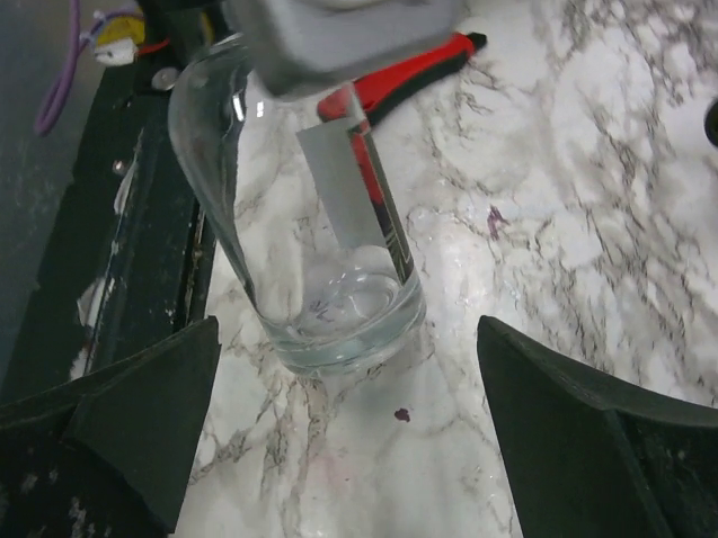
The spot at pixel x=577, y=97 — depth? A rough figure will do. Estimated at 35 cm.
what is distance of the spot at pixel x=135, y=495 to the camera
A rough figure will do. Roughly 10 cm from the viewpoint.
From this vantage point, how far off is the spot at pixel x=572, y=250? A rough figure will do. Depth: 29 cm.
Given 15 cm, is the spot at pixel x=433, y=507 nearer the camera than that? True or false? False.
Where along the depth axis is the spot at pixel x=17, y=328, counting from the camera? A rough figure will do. Roughly 33 cm from the viewpoint.
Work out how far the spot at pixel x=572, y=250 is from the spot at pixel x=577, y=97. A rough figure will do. They're about 14 cm apart.
